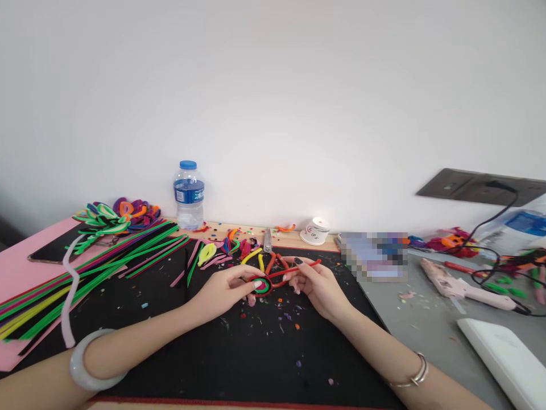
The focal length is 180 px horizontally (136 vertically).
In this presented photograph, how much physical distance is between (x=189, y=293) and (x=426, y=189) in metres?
0.562

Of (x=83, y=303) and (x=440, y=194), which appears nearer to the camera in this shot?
(x=83, y=303)

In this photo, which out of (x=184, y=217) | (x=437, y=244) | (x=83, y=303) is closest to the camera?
(x=83, y=303)

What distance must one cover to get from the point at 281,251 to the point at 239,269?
0.171 metres

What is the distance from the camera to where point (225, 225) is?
19.04 inches

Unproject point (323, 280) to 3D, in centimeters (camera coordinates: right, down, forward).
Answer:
(7.8, 16.1, 30.0)

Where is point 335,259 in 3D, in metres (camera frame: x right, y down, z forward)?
(0.146, 0.176, 0.454)

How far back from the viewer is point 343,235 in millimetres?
488

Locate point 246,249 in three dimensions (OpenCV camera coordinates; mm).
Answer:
(-63, 134, 402)

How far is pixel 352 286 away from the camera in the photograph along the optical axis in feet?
1.288

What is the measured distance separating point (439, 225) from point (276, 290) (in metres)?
0.541

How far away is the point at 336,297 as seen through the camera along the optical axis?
28.4 cm

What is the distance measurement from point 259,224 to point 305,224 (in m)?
0.129

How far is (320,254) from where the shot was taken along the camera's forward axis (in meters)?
0.455

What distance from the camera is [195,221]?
43.7 cm

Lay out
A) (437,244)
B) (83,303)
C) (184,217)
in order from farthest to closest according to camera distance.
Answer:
(437,244) > (184,217) > (83,303)

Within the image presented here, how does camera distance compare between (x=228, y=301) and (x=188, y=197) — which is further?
(x=188, y=197)

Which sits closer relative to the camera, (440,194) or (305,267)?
(305,267)

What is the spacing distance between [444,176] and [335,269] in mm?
345

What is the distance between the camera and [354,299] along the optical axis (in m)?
0.365

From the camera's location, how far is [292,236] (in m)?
0.506

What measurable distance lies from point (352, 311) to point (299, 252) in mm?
187

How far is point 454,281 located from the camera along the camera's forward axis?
16.67 inches
